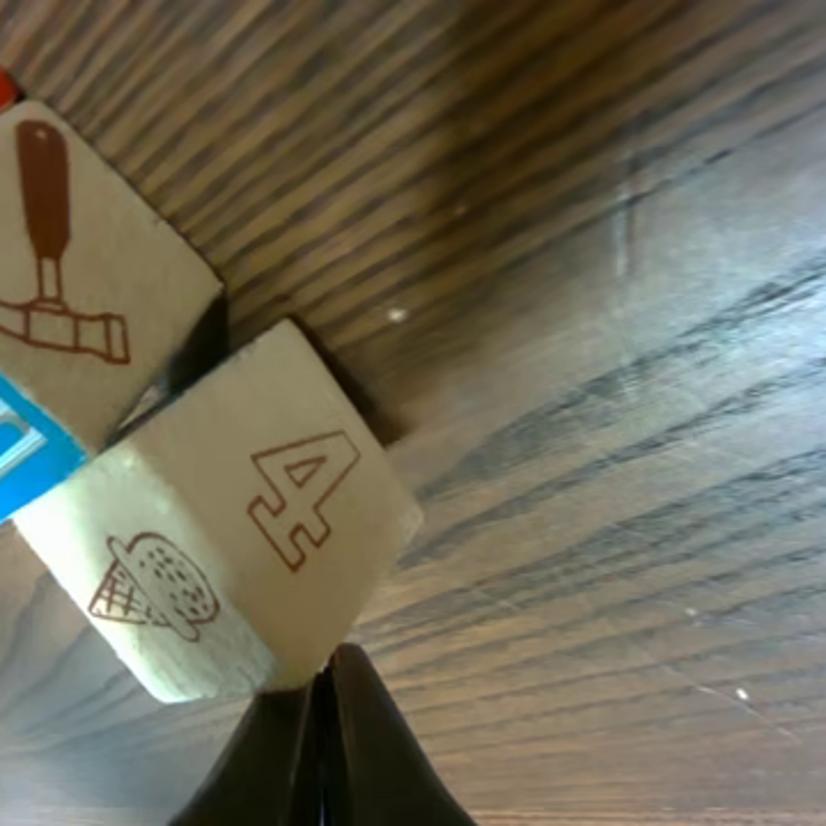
Input: If this image were displayed normally, would the tan block at [223, 538] show up on the right or left half?
a. right b. left
Output: b. left
Input: Does hugging the right side of the frame give less or more clearance from the tan block at [223, 538] than hugging the left side?
a. more b. less
Output: a. more
